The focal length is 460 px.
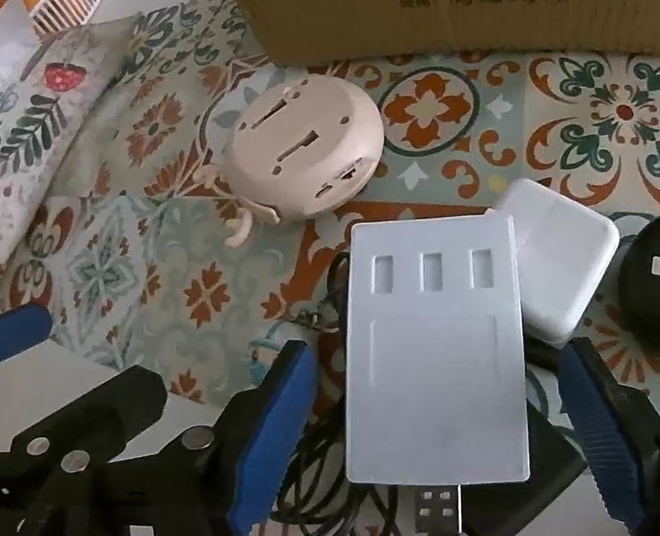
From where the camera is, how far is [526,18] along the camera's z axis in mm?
161

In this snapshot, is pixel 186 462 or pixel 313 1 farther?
pixel 313 1

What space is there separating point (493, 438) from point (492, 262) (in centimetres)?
4.7

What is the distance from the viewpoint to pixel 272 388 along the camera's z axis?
0.326ft

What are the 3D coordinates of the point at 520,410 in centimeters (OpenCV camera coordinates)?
(4.6, 3.7, 10.3)

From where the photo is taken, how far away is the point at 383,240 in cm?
13.0

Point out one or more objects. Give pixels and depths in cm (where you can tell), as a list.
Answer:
- white flat USB box (437, 349): 11.5 cm
- white charger (566, 271): 12.3 cm
- black cable (327, 503)

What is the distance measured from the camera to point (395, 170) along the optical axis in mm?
192

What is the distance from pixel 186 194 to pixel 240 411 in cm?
17.5

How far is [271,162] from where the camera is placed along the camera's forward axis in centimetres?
17.5

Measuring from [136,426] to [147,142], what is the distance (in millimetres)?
211

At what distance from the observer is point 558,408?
0.14 m

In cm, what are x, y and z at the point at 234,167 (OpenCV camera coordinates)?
(-4.0, -4.0, 18.2)

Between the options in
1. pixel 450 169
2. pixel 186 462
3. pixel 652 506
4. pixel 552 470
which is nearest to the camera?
pixel 652 506

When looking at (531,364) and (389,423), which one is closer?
(389,423)

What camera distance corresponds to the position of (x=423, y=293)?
121mm

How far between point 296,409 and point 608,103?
0.17 metres

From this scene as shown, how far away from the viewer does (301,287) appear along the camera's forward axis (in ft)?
0.63
